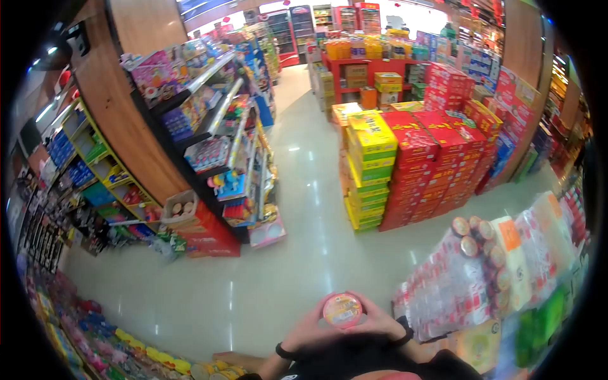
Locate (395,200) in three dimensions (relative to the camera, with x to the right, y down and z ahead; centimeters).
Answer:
(66.0, 10.2, 126.6)

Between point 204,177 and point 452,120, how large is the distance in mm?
1816

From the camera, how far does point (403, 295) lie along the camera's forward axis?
0.96 m

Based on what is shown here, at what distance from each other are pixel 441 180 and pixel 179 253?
2490 mm

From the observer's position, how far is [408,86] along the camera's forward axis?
7.516ft

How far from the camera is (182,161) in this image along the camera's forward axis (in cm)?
104.8

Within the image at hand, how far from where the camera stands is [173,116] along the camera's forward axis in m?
0.78

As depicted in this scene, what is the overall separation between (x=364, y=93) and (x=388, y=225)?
1.85 m

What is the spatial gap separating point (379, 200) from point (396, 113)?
658 mm

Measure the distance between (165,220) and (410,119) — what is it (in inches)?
70.33

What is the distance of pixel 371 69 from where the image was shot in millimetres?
2333

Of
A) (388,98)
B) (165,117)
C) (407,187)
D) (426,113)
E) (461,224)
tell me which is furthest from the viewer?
(388,98)

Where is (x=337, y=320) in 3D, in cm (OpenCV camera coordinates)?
(8.3, 31.7, 37.3)

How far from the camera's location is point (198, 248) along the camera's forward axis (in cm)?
154.9

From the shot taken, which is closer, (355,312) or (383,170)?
(355,312)

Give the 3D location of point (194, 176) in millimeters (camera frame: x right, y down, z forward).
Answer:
(-729, -65, 1171)

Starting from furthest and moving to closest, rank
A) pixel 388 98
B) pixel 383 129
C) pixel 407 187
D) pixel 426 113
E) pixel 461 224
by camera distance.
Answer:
pixel 388 98 > pixel 426 113 > pixel 407 187 > pixel 383 129 > pixel 461 224

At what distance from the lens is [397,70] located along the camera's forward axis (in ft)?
7.14

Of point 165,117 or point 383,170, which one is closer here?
point 165,117

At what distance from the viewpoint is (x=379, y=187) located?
3.977 feet

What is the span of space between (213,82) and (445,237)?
1.75 meters

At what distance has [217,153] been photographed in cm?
105.5

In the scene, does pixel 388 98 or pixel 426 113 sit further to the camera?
pixel 388 98
